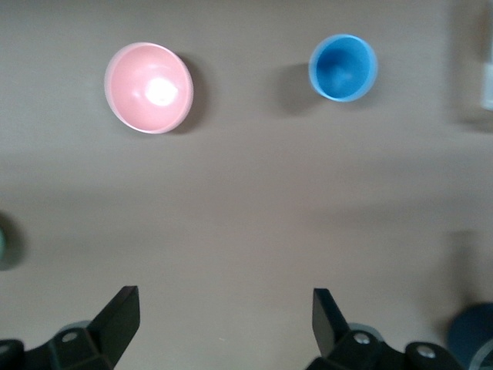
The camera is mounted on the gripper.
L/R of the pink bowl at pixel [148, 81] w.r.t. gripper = left
